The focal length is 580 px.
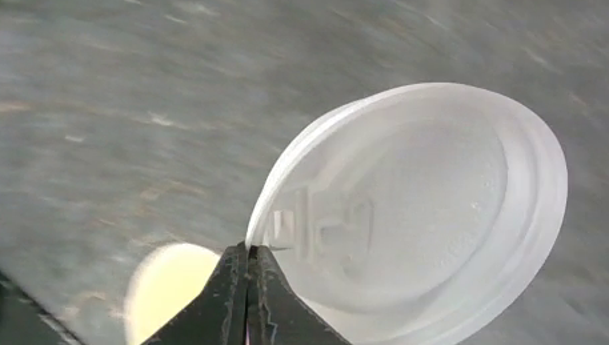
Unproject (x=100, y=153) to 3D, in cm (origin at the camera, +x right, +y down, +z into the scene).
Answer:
(-17.7, -1.6, 48.5)

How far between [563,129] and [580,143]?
10mm

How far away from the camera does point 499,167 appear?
0.509ft

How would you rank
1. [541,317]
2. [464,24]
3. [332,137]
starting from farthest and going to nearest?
[464,24] > [541,317] > [332,137]

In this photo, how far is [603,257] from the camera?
0.29 metres

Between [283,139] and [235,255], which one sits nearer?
[235,255]

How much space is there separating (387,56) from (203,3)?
158 millimetres

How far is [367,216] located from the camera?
0.16 meters

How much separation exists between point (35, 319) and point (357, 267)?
46.3cm

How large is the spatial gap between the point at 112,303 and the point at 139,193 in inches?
3.83

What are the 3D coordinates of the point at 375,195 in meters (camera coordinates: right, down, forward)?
(0.018, 0.006, 0.156)

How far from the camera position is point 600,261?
292 millimetres

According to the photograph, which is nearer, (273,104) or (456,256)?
(456,256)

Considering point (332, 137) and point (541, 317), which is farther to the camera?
point (541, 317)

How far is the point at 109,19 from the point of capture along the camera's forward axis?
48.5 cm

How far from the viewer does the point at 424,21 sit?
13.50 inches

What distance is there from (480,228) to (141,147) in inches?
13.73

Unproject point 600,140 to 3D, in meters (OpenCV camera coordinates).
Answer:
(0.144, -0.015, 0.295)

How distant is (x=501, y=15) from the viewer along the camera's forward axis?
32.1 cm

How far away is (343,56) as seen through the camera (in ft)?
1.21

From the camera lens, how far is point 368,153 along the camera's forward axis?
0.15 meters

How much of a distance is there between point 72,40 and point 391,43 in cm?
30.9

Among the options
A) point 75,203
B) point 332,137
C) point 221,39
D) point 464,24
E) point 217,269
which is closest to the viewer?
point 217,269
